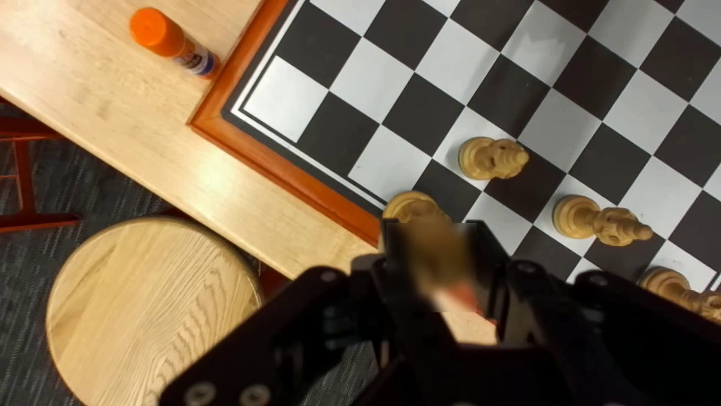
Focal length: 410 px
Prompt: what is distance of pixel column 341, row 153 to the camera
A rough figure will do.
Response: 27 cm

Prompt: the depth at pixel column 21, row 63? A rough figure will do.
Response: 28 cm

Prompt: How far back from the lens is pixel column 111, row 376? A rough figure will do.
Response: 62 cm

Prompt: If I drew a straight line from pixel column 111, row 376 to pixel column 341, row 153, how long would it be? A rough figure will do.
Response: 59 cm

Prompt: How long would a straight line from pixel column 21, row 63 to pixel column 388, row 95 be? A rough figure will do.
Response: 25 cm

